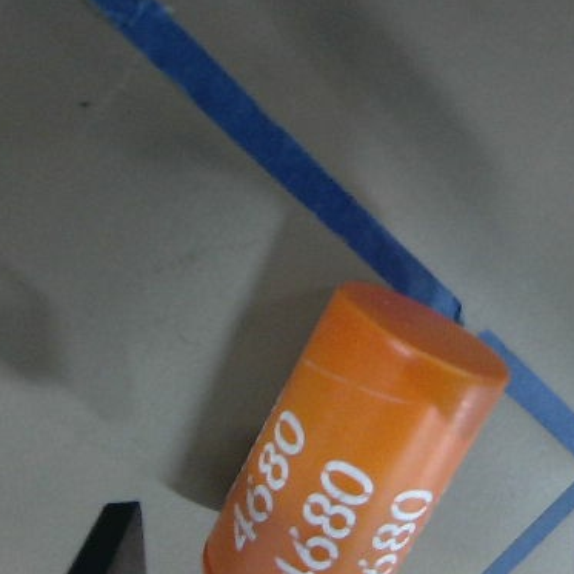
Input: Give the fingertip-relative position of the plain orange cylinder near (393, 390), gripper frame.
Output: Looks like 0.3 inches to the right, 1.1 inches up and 0.0 inches forward.
